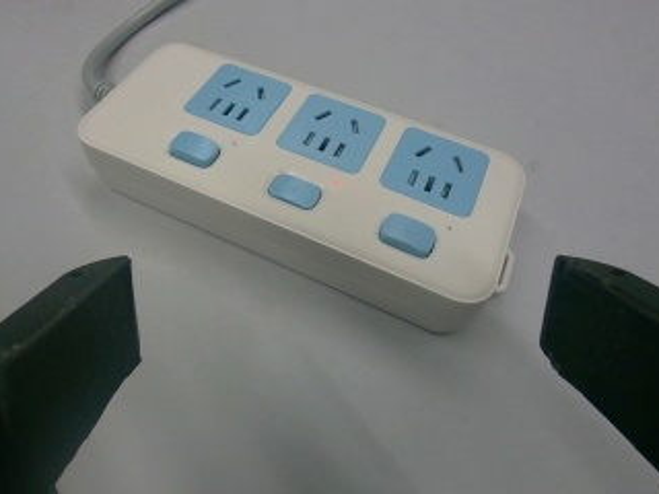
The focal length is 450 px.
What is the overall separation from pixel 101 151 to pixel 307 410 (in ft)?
0.394

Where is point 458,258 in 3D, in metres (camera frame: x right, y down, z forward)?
(0.042, 0.004, 0.149)

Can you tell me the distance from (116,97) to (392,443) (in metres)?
0.166

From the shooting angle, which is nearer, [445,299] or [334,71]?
[445,299]

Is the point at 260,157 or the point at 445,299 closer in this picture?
the point at 445,299

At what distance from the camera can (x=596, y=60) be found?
0.261 metres

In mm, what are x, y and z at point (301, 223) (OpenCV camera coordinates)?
(-10, -8, 151)

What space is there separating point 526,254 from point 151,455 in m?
0.158

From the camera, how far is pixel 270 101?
18.0 cm

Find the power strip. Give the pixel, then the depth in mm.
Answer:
[307,175], 162 mm

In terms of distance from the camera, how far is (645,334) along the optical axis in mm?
74

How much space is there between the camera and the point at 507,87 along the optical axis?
0.243m

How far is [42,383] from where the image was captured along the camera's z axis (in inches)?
2.45

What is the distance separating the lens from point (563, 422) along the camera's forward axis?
0.152m

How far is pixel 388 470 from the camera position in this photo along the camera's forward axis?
13.9 cm

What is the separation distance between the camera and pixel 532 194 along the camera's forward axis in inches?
8.06

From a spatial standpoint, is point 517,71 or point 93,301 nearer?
point 93,301

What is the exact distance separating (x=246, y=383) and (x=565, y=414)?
107 mm
